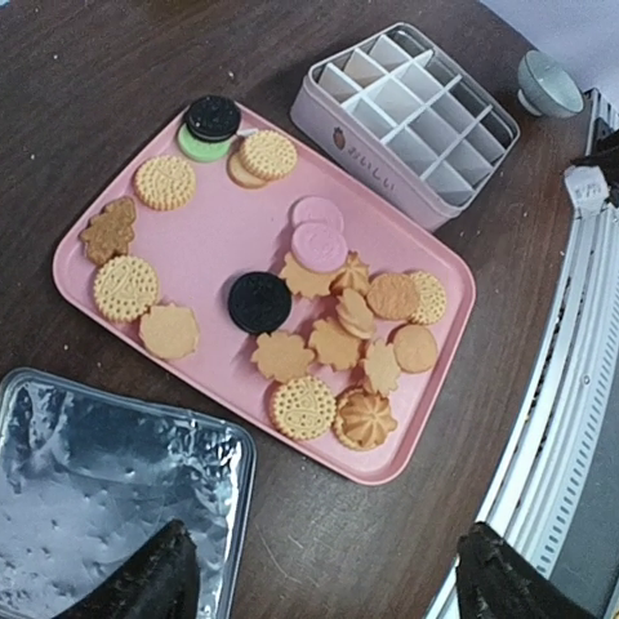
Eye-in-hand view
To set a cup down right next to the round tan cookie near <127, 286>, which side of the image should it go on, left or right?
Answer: left
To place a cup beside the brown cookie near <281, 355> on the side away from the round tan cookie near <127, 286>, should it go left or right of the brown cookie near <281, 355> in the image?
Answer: right
